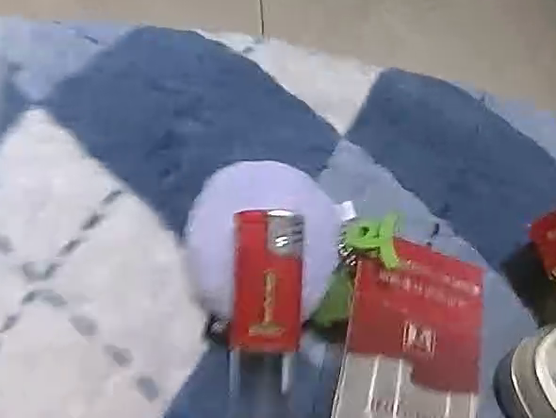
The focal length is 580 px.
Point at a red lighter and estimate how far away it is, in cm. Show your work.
Pixel: (271, 236)
Edge pixels: (229, 332), (300, 334)
Size in pixels = √((300 - 229)² + (334 - 332)²) = 71 px
Real size ≈ 2.3 cm
Depth = focal length · real size / size in pixels = 580 · 2.3 / 71 = 18.8 cm
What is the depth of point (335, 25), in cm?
124.5
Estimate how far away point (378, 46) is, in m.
1.241
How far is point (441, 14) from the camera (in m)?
1.417
